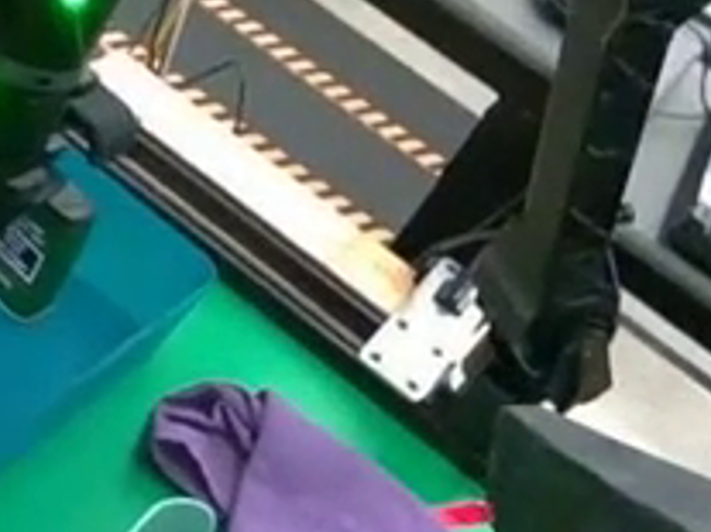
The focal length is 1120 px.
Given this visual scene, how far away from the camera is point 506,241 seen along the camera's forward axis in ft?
2.335

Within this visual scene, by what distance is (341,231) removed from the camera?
913 millimetres

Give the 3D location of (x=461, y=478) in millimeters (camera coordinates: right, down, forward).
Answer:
(64, 139, 759)

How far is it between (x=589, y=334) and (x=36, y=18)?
1.337 feet

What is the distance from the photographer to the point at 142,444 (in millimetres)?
625

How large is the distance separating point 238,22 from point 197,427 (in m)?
2.815

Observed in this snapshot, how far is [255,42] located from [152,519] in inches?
112.97

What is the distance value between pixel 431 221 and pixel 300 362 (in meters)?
0.403

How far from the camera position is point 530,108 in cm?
105.6

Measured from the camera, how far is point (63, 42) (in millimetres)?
432

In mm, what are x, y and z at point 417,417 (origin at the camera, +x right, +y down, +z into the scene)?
(37, 101, 773)

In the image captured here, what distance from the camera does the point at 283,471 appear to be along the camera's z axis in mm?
632

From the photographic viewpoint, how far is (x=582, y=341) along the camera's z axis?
70.8 centimetres

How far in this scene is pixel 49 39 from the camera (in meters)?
0.429

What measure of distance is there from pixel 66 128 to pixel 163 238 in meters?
0.171

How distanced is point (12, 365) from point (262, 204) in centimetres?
31.4

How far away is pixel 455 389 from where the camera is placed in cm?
77.0

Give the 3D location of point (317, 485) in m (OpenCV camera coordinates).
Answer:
(-0.023, 0.122, 0.632)
